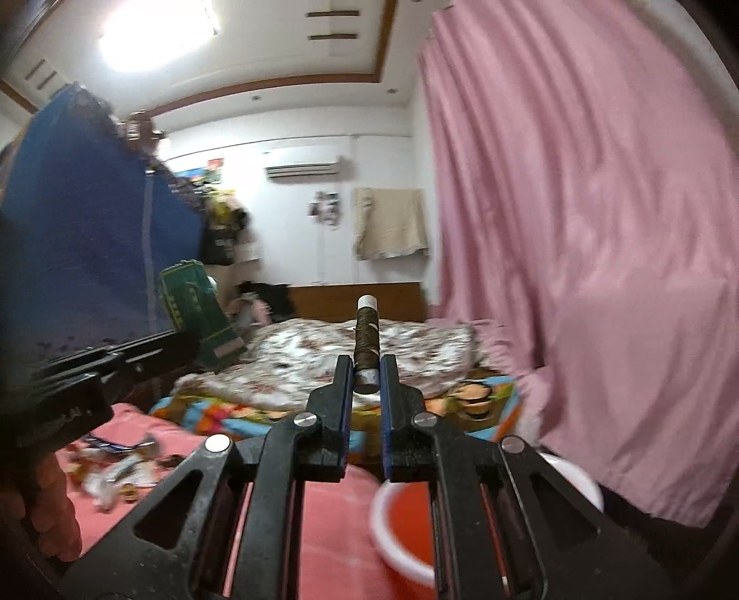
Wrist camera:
**Question:** Give me the depth of pixel (574, 226). No need to be exact.
**Answer:** 24 in

**Question:** Pixel (424, 175) or pixel (530, 137), farther from camera?
**Answer:** pixel (424, 175)

**Question:** What's the camera depth reading for pixel (385, 222)? No need to be exact.
**Answer:** 109 in

